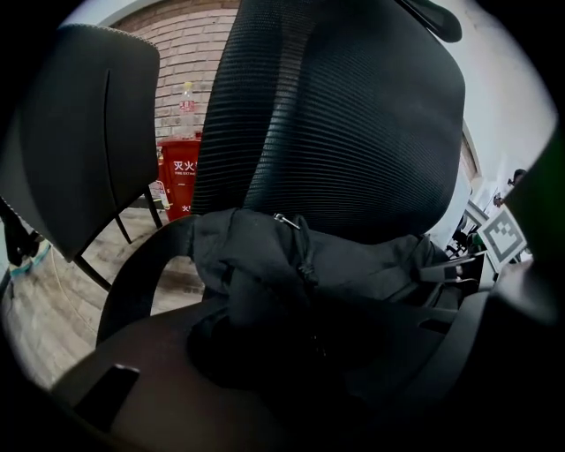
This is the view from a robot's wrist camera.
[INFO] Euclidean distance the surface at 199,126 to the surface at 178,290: 79.2 centimeters
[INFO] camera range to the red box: 51.4 centimeters
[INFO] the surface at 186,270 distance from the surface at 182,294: 11.9 centimeters
